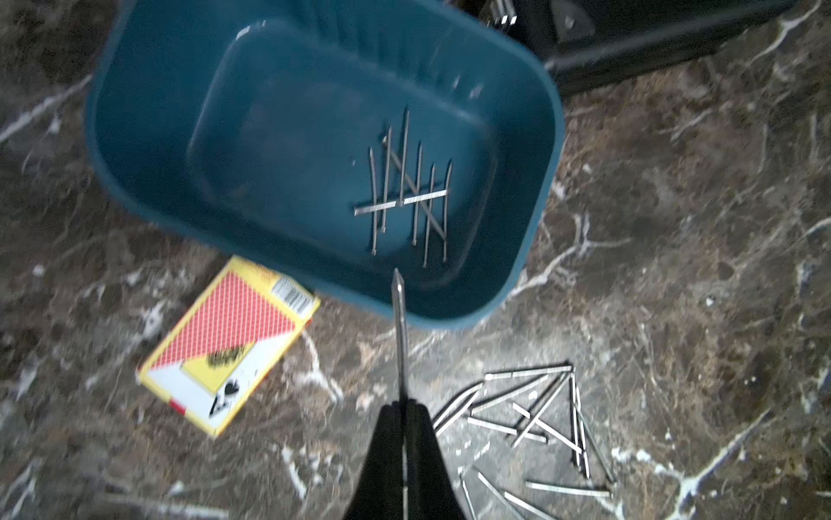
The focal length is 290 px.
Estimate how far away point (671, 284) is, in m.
0.253
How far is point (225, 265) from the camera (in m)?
0.197
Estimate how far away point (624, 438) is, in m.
0.248
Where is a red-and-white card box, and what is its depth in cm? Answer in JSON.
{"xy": [229, 343], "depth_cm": 19.8}
